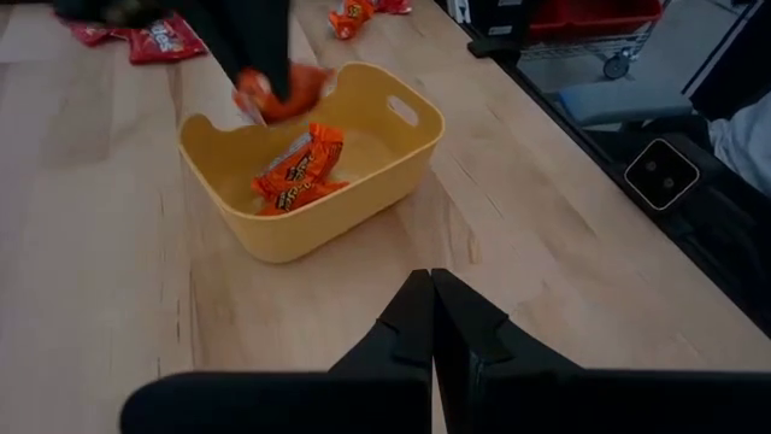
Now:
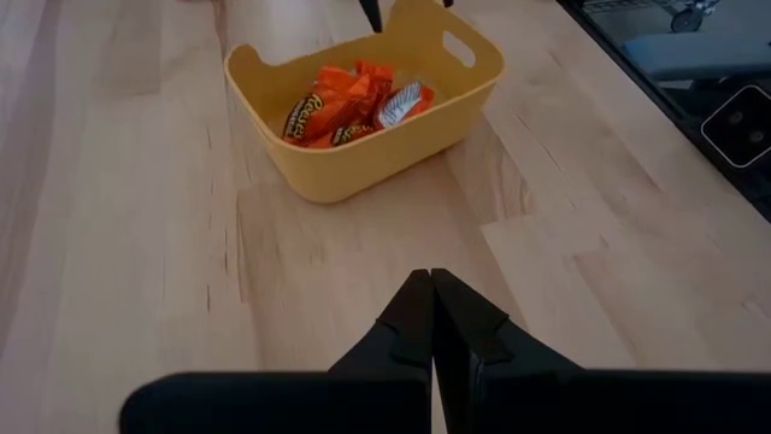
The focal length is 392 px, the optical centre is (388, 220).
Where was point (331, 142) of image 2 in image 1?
[285, 207]
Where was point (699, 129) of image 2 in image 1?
[623, 175]
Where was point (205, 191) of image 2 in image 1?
[157, 257]
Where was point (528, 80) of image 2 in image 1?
[470, 134]
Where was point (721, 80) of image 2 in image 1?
[645, 123]
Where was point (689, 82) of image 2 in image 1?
[618, 125]
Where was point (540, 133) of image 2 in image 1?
[483, 183]
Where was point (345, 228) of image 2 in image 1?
[299, 287]
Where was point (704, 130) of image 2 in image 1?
[627, 177]
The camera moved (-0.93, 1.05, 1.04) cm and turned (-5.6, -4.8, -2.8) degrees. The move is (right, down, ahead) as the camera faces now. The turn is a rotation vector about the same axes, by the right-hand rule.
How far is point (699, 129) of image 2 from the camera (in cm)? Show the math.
In image 1: (623, 175)
Lens distortion: small
Corrected for the turn = (623, 175) rotated by (5.6, 4.8, 2.8) degrees = (677, 145)
Shift in x = 677 − 699 = -22 px
Pixels from centre = 677 − 388 = 289 px
Depth = (focal length × move right − pixels from centre × move ahead) / shift = (392 × (-0.93) − 289 × 1.04) / (-22) = (-364.56 − 300.56) / (-22) = -665.12 / (-22) = 30.2 cm
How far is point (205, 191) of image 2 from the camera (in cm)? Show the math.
In image 1: (157, 257)
Lens distortion: small
Corrected for the turn = (157, 257) rotated by (5.6, 4.8, 2.8) degrees = (199, 208)
Shift in y = 208 − 191 = 17 px
Pixels from centre = 208 − 220 = -12 px
Depth = (focal length × move down − pixels from centre × move ahead) / shift = (392 × 1.05 − (-12) × 1.04) / 17 = (411.6 − (-12.48)) / 17 = 424.08 / 17 = 24.9 cm
